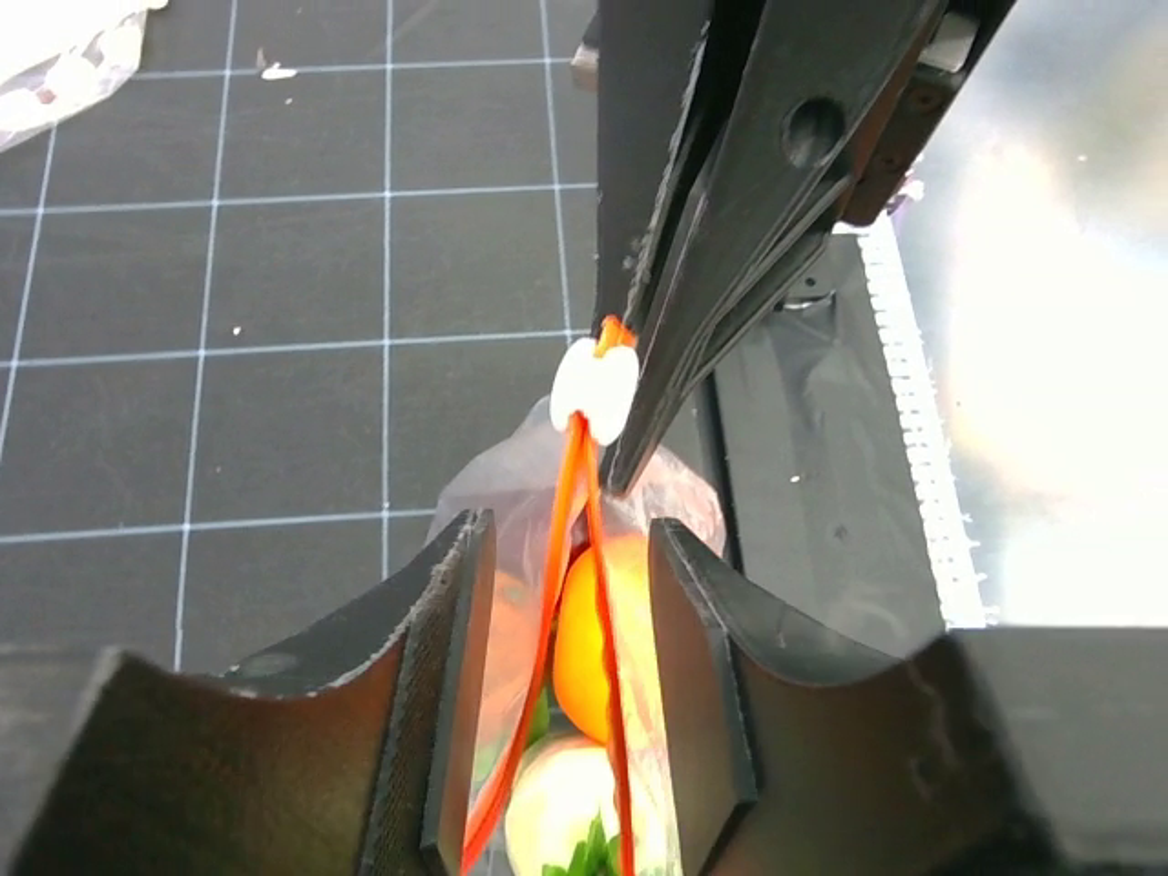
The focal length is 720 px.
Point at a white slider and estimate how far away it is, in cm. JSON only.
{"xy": [594, 384], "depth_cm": 12.8}
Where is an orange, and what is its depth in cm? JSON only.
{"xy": [577, 661], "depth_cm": 24.5}
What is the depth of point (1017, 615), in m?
0.386
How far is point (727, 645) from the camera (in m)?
0.080
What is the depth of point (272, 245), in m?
0.442
